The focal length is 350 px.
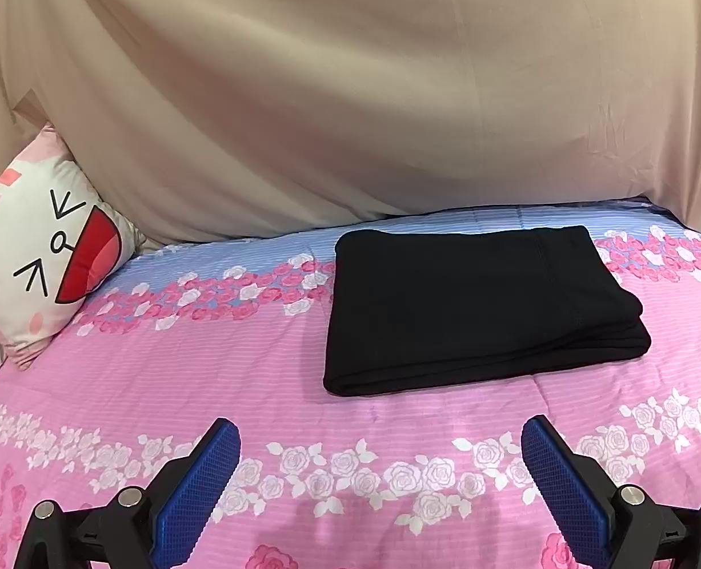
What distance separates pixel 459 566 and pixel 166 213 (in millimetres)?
650

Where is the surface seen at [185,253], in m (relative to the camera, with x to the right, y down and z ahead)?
(-0.312, -0.064, 0.618)

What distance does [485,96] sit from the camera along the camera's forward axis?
13.83 inches

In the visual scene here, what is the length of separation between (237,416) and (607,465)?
0.309 meters

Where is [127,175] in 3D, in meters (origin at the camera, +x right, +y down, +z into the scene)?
(-0.400, -0.204, 0.521)

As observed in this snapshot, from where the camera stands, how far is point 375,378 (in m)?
0.279

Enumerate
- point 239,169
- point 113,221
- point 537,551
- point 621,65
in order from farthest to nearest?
point 113,221
point 239,169
point 621,65
point 537,551

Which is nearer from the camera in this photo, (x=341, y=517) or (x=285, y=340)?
(x=341, y=517)

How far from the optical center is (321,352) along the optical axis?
0.347 meters

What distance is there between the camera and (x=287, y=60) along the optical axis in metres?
0.347

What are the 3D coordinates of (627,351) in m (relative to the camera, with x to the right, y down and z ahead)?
(0.253, 0.055, 0.248)

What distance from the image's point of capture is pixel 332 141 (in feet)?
1.403

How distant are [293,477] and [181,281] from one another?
414 millimetres

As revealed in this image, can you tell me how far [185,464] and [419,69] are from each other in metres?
0.411

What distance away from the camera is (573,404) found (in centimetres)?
23.2

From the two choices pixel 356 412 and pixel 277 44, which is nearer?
pixel 356 412

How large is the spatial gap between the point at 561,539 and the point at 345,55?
481 mm

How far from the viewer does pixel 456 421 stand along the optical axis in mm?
250

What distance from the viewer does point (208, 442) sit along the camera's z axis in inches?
3.62

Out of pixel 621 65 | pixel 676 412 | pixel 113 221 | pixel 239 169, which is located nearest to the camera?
pixel 676 412

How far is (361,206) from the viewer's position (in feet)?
1.737

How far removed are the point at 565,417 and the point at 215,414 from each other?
305 millimetres

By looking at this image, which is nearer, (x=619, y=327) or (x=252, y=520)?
(x=252, y=520)
